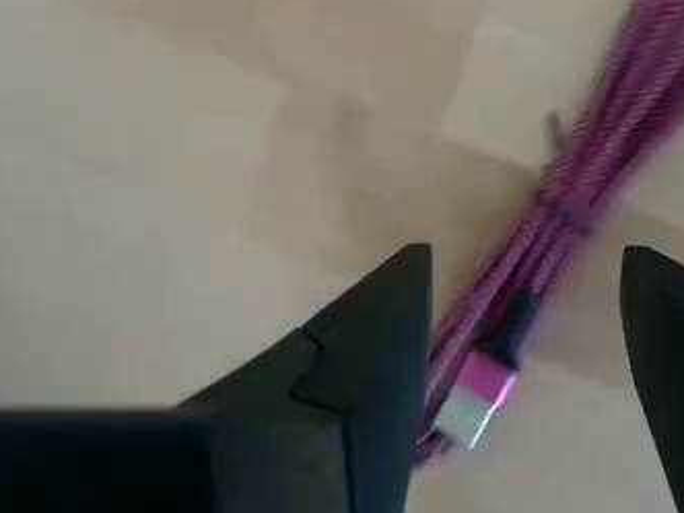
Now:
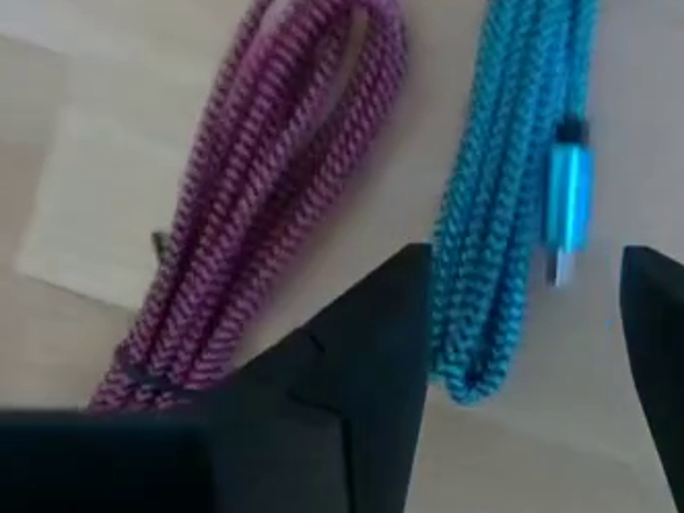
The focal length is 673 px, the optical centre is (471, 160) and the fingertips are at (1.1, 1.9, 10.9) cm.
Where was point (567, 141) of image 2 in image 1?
out of view
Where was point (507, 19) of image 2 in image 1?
out of view
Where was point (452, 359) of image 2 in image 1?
out of view
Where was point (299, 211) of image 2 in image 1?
[679, 108]
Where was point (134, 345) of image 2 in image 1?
[548, 191]
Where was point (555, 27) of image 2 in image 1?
out of view
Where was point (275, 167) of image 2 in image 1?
[668, 77]
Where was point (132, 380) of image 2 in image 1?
[547, 213]
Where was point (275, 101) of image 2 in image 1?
[674, 27]
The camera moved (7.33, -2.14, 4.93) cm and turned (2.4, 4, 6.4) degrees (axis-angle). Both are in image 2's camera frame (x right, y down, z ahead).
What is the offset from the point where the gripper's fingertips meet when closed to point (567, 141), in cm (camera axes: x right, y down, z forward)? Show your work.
Same point in image 1: out of view, so can't triangulate
Estimated depth ≈ 12.4 cm
Right of the camera = (x − centre x) × depth / focal length = (567 − 471) × 12.4 / 673 = 1.8 cm
Down from the camera = (y − centre y) × depth / focal length = (141 − 160) × 12.4 / 673 = -0.4 cm
From the fingertips = (right, down, depth) − fingertips = (1.8, -0.4, 12.4) − (1.1, 1.9, 10.9) = (0.7, -2.3, 1.5) cm
Between the fingers? no
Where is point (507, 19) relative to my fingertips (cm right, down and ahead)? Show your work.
Same point in image 1: out of view, so can't triangulate
Estimated depth ≈ 12.5 cm
Right of the camera = (x − centre x) × depth / focal length = (507 − 471) × 12.5 / 673 = 0.7 cm
Down from the camera = (y − centre y) × depth / focal length = (19 − 160) × 12.5 / 673 = -2.6 cm
From the fingertips = (right, down, depth) − fingertips = (0.7, -2.6, 12.5) − (1.1, 1.9, 10.9) = (-0.4, -4.5, 1.6) cm
Between the fingers? no
